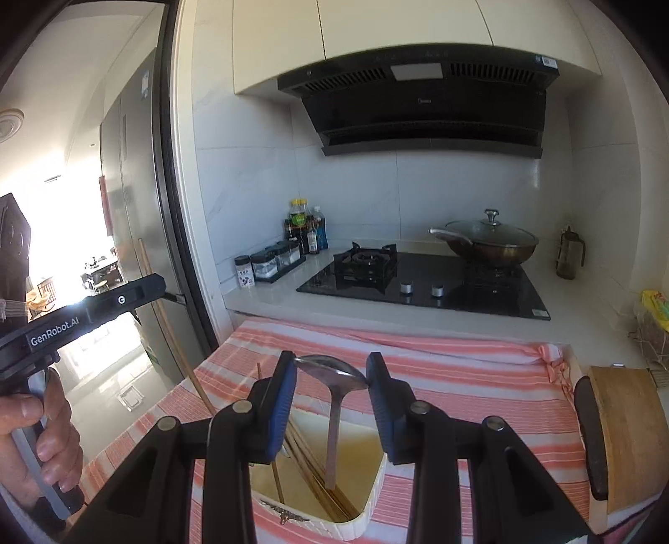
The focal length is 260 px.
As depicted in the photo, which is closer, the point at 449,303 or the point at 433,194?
the point at 449,303

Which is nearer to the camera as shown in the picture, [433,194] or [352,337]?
[352,337]

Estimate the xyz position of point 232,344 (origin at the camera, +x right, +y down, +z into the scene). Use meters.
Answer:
(-0.264, 0.150, 0.652)

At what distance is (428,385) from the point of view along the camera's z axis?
1.486 feet

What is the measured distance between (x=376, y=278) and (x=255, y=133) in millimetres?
726

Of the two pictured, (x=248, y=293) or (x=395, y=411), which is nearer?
(x=395, y=411)

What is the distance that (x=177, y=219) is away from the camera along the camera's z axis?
0.671m

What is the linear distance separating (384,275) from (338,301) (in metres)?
0.198

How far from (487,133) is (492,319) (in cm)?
65.0

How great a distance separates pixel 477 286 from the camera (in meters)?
0.674

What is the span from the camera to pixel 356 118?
0.785 m

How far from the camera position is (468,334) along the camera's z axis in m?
0.502

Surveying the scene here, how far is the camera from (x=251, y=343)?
0.648 metres

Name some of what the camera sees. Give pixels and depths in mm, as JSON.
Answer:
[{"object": "hob", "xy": [422, 280], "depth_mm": 757}, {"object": "metal spoon", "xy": [333, 373], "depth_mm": 119}, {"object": "red-and-white striped tablecloth", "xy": [460, 377], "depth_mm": 454}]

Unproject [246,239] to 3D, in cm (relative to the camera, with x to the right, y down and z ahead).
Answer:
(-30.8, -18.2, 90.6)

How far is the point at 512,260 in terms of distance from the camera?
22.35 inches

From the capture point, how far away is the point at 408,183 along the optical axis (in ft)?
3.132

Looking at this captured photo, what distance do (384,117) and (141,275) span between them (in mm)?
1292
